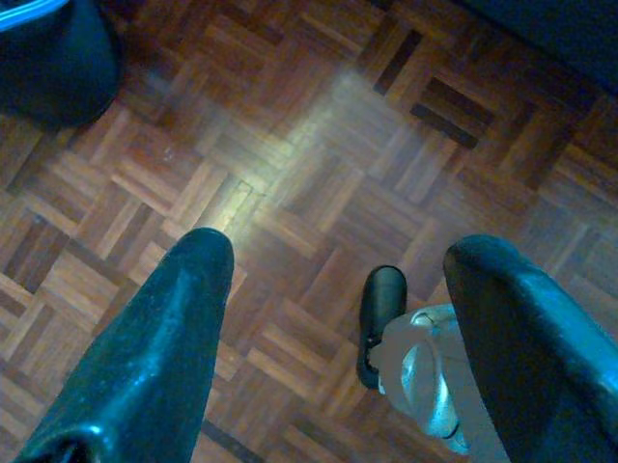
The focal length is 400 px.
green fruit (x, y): not in view
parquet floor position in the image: [319, 115]
